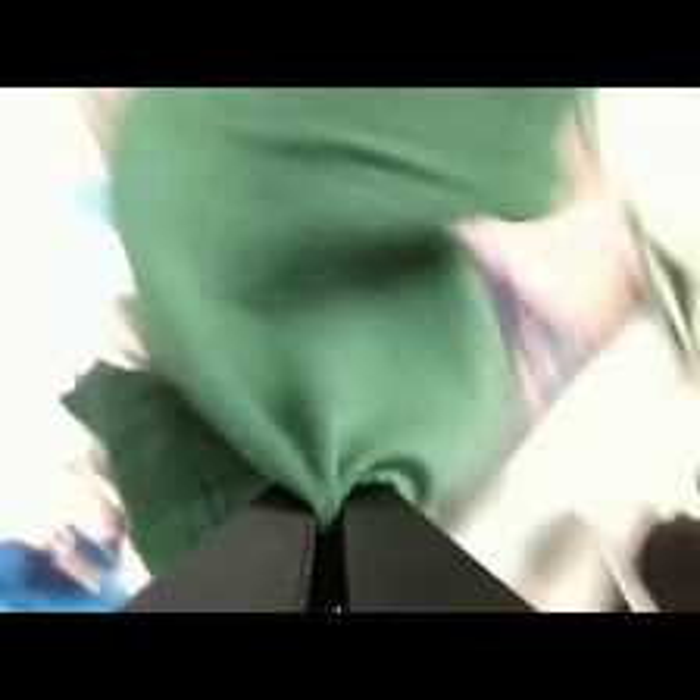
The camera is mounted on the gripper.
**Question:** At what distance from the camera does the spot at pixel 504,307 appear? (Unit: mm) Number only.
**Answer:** 718

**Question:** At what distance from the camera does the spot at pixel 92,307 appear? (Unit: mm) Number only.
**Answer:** 485

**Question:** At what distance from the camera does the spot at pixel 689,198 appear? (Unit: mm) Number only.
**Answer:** 863

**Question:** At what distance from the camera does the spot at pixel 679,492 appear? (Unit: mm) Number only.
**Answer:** 767

